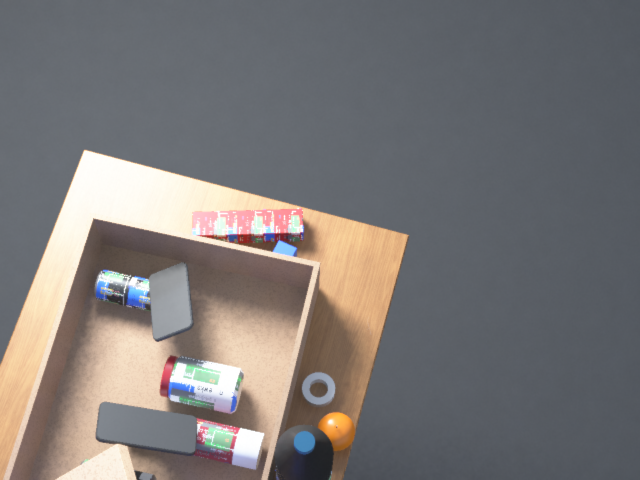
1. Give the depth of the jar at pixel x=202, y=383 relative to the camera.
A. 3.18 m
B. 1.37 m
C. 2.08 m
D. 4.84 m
C. 2.08 m
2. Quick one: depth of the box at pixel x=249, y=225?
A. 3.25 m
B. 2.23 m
B. 2.23 m
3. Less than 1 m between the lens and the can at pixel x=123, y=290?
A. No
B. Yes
A. No
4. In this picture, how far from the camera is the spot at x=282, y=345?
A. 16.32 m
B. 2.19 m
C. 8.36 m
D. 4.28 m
B. 2.19 m
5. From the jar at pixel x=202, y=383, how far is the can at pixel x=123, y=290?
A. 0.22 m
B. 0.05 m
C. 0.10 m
A. 0.22 m
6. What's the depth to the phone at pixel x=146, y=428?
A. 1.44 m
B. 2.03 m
B. 2.03 m
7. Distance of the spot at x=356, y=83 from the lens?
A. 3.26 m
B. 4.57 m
A. 3.26 m
